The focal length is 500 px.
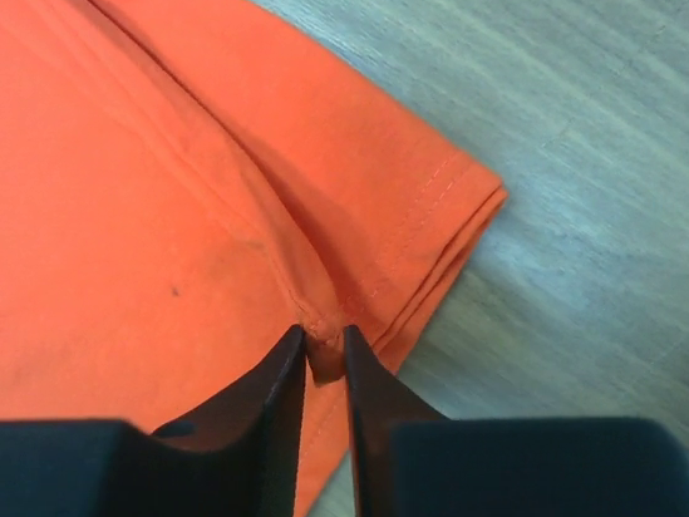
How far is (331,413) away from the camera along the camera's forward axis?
0.603ft

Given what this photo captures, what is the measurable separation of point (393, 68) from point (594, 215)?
8.2cm

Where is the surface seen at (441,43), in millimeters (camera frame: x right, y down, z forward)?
(32, -71, 165)

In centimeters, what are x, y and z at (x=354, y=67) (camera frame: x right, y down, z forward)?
(0.3, -6.5, 17.1)

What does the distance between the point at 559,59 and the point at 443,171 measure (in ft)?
0.16

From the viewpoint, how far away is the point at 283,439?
91 millimetres

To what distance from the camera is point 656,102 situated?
0.15 metres

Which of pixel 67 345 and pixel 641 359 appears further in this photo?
pixel 67 345

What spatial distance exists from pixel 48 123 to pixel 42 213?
36 millimetres

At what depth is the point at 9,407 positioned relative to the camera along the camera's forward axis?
216 millimetres

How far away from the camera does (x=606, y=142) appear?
0.522ft

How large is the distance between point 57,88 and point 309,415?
0.518 ft

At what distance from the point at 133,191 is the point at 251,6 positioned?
0.260ft

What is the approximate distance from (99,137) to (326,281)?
0.10m

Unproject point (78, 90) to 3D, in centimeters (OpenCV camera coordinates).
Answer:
(-10.1, -6.3, 18.8)

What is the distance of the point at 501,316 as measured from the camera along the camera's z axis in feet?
0.56

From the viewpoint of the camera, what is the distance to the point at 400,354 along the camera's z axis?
0.17 metres

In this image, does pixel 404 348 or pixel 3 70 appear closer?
pixel 404 348

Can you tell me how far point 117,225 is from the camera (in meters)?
0.19

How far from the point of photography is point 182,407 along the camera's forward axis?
19.9 cm

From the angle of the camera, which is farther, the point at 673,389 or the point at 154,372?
the point at 154,372
